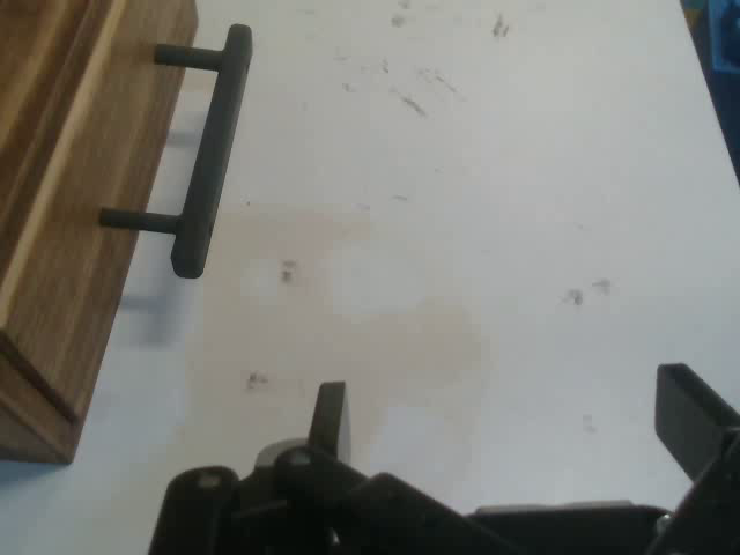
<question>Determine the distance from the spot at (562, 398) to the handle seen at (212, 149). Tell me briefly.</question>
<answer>The Euclidean distance from the spot at (562, 398) to the handle seen at (212, 149) measures 243 mm.</answer>
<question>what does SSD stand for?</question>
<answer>Solid-state drive.</answer>
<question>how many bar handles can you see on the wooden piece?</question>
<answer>There is one bar handle.</answer>
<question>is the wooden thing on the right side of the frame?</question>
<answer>No, it's on the left.</answer>
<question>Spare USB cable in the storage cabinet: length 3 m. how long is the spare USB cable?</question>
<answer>The spare USB cable is 3 m long.</answer>
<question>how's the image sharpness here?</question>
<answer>A bit soft and grainy.</answer>
